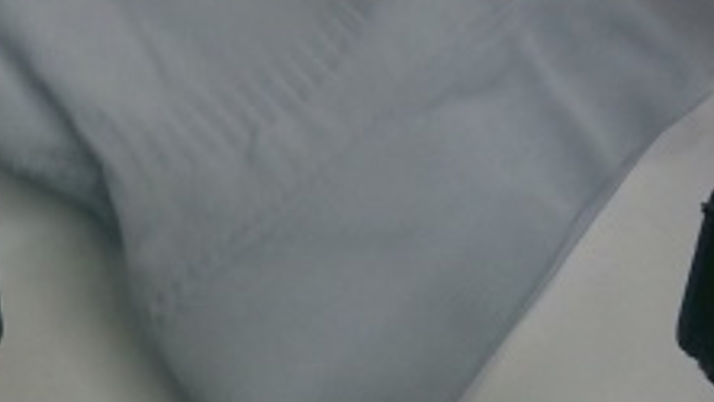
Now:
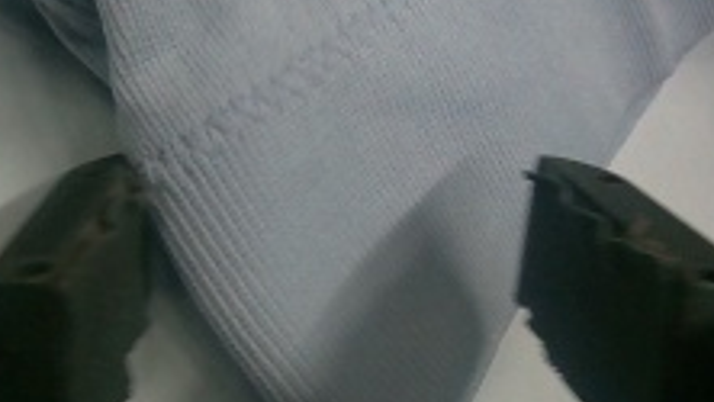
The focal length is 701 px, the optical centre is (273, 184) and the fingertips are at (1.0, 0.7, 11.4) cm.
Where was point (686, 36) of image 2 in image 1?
[630, 145]
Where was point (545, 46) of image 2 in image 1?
[476, 176]
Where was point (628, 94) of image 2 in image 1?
[577, 200]
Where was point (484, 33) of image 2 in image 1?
[413, 176]
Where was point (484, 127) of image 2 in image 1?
[418, 247]
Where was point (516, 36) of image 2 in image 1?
[451, 173]
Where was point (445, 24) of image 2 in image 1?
[376, 175]
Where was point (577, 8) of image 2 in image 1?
[510, 140]
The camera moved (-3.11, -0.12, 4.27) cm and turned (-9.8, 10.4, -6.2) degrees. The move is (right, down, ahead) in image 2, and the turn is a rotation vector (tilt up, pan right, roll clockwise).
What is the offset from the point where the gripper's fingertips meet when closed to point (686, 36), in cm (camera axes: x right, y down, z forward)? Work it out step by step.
Same point in image 1: (630, 145)
Lens distortion: small
Corrected for the turn = (630, 145) rotated by (9.8, -10.4, 6.2) degrees = (495, 60)
Disparity in x = 495 - 686 = -191 px
Pixels from centre = 495 - 273 = 222 px
Depth = (focal length × move right - pixels from centre × move ahead) / disparity = (701 × (-3.11) - 222 × 4.27) / (-191) = (-2180.11 - 947.94) / (-191) = -3128.05 / (-191) = 16.4 cm
Right of the camera = (x - centre x) × depth / focal length = (686 - 273) × 16.4 / 701 = 9.7 cm
Down from the camera = (y - centre y) × depth / focal length = (36 - 184) × 16.4 / 701 = -3.5 cm
Offset = (right, down, depth) - fingertips = (9.7, -3.5, 16.4) - (1.0, 0.7, 11.4) = (8.7, -4.2, 5.0) cm
Is that point where the fingertips would close? no
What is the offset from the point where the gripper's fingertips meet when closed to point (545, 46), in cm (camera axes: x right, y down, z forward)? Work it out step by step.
Same point in image 1: (476, 176)
Lens distortion: small
Corrected for the turn = (476, 176) rotated by (9.8, -10.4, 6.2) degrees = (352, 72)
Disparity in x = 352 - 545 = -193 px
Pixels from centre = 352 - 273 = 79 px
Depth = (focal length × move right - pixels from centre × move ahead) / disparity = (701 × (-3.11) - 79 × 4.27) / (-193) = (-2180.11 - 337.33) / (-193) = -2517.44 / (-193) = 13.0 cm
Right of the camera = (x - centre x) × depth / focal length = (545 - 273) × 13.0 / 701 = 5.0 cm
Down from the camera = (y - centre y) × depth / focal length = (46 - 184) × 13.0 / 701 = -2.6 cm
Offset = (right, down, depth) - fingertips = (5.0, -2.6, 13.0) - (1.0, 0.7, 11.4) = (4.0, -3.3, 1.6) cm
Is that point where the fingertips would close? no
